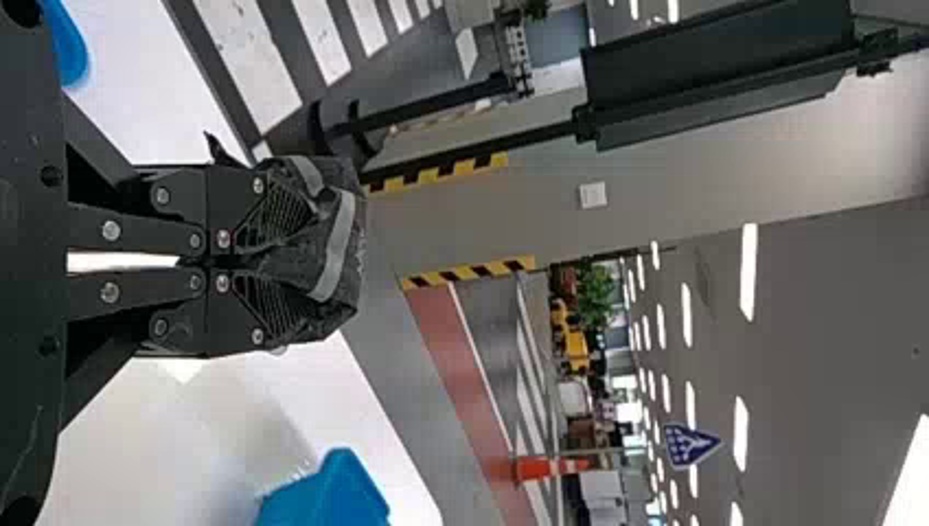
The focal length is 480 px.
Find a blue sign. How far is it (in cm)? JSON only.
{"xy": [691, 443], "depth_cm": 464.8}
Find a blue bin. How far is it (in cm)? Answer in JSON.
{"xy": [314, 494], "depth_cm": 36.9}
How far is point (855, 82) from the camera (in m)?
1.98
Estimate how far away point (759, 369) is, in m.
5.03
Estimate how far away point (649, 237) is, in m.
2.48
